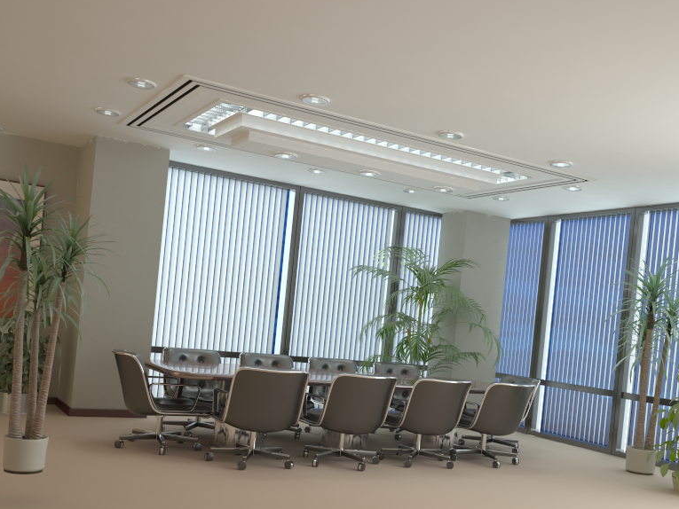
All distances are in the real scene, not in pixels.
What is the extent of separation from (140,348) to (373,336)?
140 inches

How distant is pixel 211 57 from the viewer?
5678 millimetres

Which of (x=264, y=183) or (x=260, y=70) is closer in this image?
(x=260, y=70)

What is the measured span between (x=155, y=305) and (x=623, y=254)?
5848 mm

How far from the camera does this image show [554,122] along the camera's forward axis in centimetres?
630

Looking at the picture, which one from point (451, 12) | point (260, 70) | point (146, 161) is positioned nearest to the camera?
point (451, 12)

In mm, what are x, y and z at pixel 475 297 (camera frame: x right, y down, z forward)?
(1937, 612, 11081)

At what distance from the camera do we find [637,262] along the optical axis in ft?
30.7

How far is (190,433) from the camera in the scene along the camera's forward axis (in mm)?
7672

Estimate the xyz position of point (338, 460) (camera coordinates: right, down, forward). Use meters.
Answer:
(-0.01, 1.92, 7.16)

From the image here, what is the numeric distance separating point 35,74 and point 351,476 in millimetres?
4177

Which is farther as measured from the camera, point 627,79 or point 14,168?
point 14,168

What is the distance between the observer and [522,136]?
6.81 metres

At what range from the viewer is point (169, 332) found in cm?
979

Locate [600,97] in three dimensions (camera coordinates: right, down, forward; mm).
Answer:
(1841, -1101, 5566)

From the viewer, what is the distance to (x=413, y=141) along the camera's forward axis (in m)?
7.38

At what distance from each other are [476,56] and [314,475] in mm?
3512

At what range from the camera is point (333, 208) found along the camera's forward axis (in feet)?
35.7

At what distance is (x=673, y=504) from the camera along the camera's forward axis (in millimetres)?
6449

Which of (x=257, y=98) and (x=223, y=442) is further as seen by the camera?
(x=223, y=442)

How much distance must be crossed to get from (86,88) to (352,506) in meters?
4.14

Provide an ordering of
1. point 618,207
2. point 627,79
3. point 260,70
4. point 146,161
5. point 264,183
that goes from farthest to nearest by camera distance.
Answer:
point 264,183, point 618,207, point 146,161, point 260,70, point 627,79

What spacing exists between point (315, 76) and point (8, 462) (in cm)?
331
